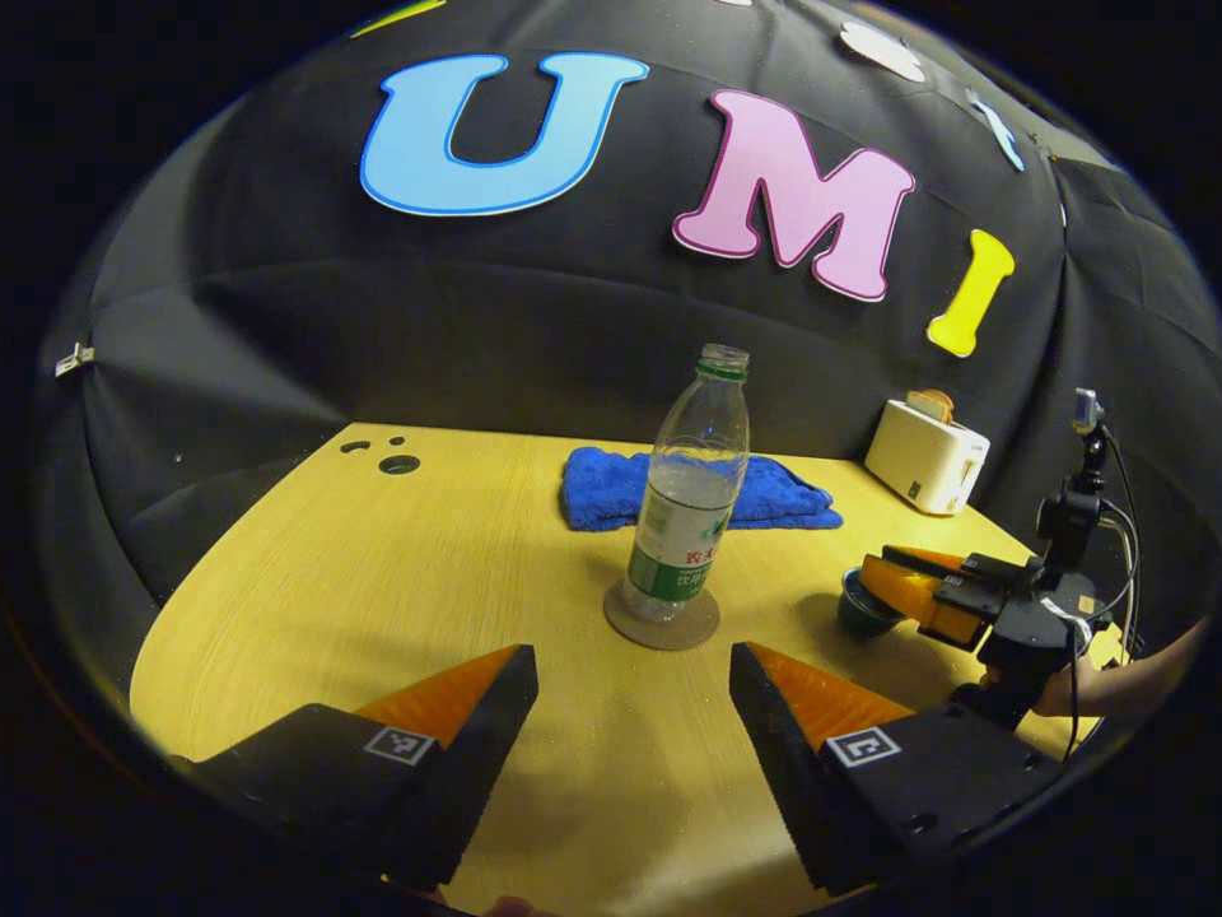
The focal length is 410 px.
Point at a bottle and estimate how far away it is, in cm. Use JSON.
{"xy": [702, 447], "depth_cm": 24.5}
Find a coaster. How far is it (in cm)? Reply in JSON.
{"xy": [684, 632], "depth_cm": 31.4}
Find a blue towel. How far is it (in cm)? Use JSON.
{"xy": [605, 479], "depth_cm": 46.6}
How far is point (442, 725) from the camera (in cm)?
8.3
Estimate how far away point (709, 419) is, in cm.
24.2
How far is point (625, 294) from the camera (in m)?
0.474
